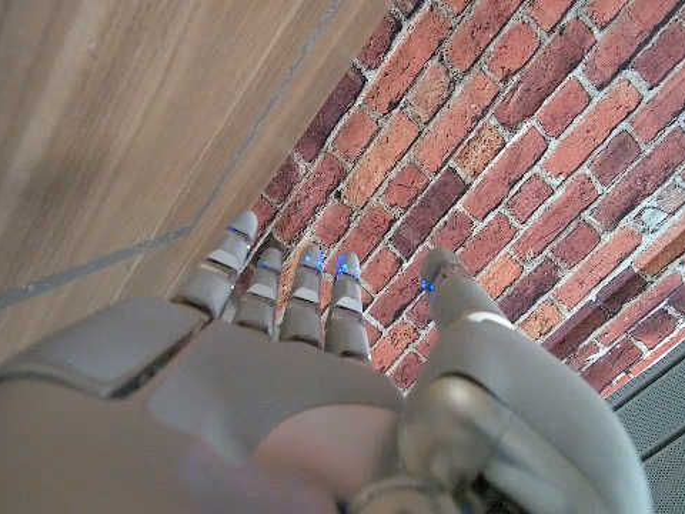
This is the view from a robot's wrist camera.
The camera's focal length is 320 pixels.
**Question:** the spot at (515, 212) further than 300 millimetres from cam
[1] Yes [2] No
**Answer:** 1

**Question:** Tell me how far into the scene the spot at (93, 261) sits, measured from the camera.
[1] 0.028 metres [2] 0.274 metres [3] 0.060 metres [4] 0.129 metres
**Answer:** 2

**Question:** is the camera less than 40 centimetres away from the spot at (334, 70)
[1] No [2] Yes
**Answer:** 1

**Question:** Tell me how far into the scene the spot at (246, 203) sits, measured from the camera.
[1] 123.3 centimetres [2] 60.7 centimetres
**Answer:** 2

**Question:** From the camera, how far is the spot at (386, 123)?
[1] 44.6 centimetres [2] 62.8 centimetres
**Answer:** 2

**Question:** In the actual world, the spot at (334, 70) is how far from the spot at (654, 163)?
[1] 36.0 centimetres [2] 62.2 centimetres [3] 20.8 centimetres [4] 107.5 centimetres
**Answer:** 2

